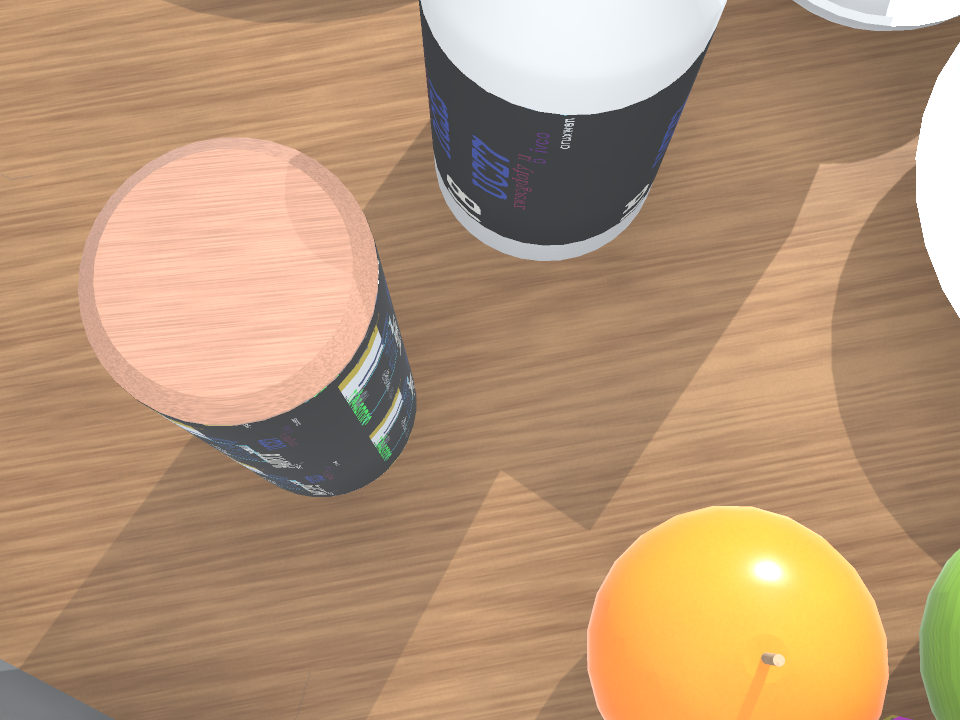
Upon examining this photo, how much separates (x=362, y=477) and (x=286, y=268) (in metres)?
0.115

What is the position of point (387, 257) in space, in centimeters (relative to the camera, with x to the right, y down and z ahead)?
(-2.8, -3.1, 33.6)

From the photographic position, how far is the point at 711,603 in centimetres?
25.2

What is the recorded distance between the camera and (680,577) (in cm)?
25.8

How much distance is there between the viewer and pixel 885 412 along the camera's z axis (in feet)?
1.070

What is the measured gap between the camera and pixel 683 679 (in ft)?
0.818

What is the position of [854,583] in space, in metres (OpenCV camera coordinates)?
(0.087, 0.052, 0.262)

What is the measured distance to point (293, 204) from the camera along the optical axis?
198 mm

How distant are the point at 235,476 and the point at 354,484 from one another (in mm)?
40

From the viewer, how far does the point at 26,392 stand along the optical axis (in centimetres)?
32.7

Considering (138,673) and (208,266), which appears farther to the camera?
(138,673)

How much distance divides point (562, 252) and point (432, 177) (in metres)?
0.047

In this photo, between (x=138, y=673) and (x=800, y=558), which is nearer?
(x=800, y=558)

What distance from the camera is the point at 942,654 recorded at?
10.63 inches

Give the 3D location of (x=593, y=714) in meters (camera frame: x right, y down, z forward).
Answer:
(0.031, 0.097, 0.308)

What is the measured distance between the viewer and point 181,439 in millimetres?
324

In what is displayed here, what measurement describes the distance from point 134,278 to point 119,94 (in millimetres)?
174

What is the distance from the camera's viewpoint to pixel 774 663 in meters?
0.237

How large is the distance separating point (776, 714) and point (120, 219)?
0.170 metres

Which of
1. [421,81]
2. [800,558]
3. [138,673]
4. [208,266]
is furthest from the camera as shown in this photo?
[421,81]

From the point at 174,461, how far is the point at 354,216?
0.149 metres

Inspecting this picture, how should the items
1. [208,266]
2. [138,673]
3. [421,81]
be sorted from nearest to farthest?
[208,266] < [138,673] < [421,81]
